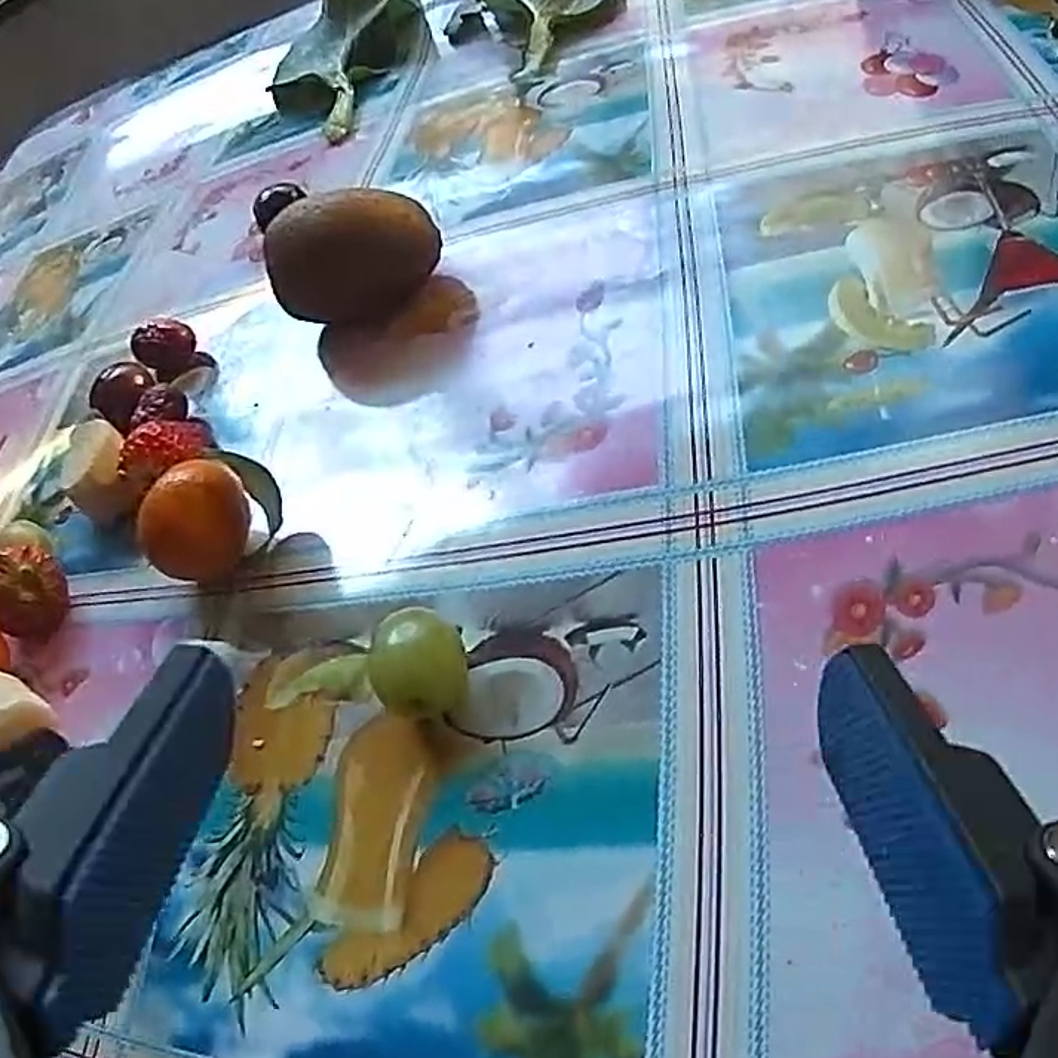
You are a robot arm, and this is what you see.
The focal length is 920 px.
width (the kiwi @ (347,251)): 6 centimeters
